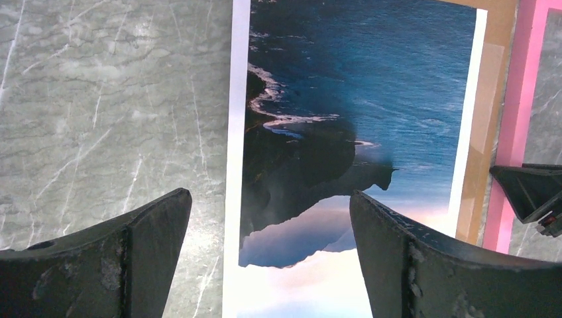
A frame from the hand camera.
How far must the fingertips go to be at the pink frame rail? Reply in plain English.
I'd put it at 38.4 cm.
